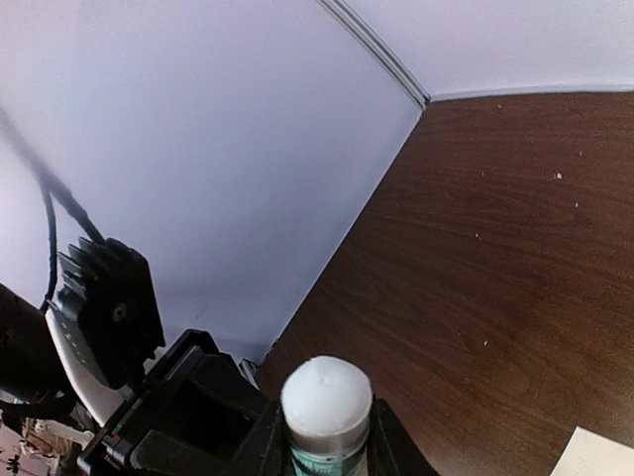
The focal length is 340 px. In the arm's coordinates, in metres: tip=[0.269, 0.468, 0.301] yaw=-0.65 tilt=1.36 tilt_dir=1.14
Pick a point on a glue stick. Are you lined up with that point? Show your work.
Glue stick: pixel (327, 394)
Where the gripper would land if lowered straight down: (540, 453)
Offset right in the image ≈ 0.016 m (as if seen from straight overhead; perspective puts the point's pixel left of the landing spot)
Offset up in the image ≈ -0.001 m
Image right, in the arm's axes = (cos(yaw), sin(yaw)) = (cos(-0.65), sin(-0.65)) = (0.796, -0.605)
Image up, in the arm's axes = (-sin(yaw), cos(yaw)) = (0.605, 0.796)
Move = offset right * image right + offset up * image up = 0.016 * (0.796, -0.605) + (-0.001) * (0.605, 0.796) = (0.012, -0.010) m
New position = tip + move = (0.269, 0.468) + (0.012, -0.010) = (0.281, 0.458) m
Distance to move = sqrt(0.012^2 + (-0.010)^2) = 0.016 m
Lined up (within 0.02 m)? 0.016 < 0.02, so yes
